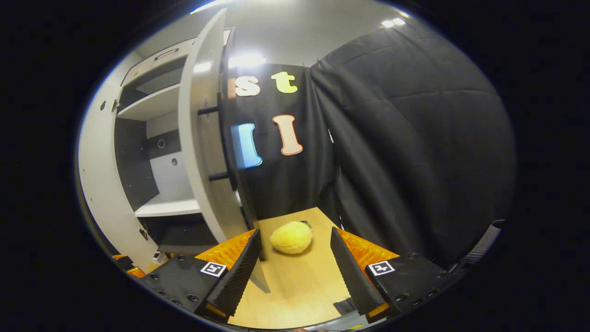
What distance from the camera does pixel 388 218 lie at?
1.986 feet

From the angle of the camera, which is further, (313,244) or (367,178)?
(367,178)

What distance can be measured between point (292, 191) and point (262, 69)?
1.06 m

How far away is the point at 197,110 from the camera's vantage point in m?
0.13

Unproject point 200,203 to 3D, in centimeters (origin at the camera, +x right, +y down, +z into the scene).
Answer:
(-10.4, 4.2, 13.3)

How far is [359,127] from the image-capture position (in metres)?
0.72

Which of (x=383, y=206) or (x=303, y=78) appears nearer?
(x=383, y=206)

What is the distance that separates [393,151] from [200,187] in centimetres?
70.9

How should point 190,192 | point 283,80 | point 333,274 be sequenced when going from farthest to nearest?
point 283,80, point 190,192, point 333,274

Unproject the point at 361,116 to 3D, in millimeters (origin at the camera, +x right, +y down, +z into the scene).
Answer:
(348, -318, 674)

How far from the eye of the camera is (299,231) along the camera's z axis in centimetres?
54.9

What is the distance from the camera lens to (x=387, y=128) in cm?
55.9

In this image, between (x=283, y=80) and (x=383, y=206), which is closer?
(x=383, y=206)

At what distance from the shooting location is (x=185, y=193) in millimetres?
524

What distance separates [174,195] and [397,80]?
3.907ft

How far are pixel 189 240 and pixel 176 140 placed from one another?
49.2 cm

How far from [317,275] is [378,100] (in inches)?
35.42

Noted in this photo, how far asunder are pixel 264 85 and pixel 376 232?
1325mm

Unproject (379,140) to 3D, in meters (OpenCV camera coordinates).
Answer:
(0.408, -0.159, 0.625)

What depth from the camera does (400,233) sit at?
535 mm

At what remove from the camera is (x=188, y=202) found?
1.275 feet

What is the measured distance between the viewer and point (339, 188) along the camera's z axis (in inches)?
37.48

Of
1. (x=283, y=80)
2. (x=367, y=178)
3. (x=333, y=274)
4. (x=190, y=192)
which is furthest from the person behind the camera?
(x=283, y=80)
